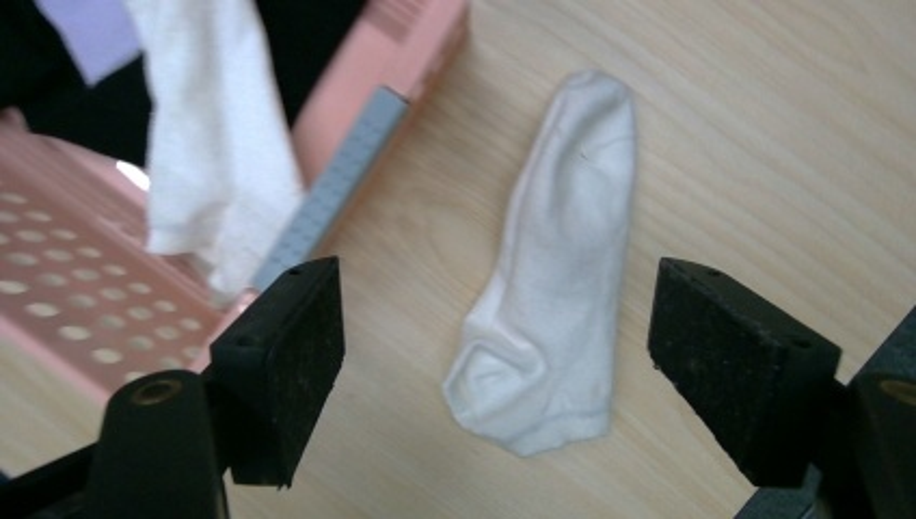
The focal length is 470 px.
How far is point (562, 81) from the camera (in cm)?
22.2
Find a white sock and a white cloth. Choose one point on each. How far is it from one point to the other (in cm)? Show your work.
White sock: pixel (526, 388), depth ≈ 23.4 cm
White cloth: pixel (227, 193), depth ≈ 21.3 cm
Offset across the image ≈ 16.8 cm
Depth offset = 23.4 - 21.3 = 2.1 cm
Total distance = sqrt(offset across the image^2 + depth offset^2) = sqrt(16.8^2 + 2.1^2) = 16.9 cm
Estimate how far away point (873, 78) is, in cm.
21.2
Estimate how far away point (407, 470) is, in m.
0.243
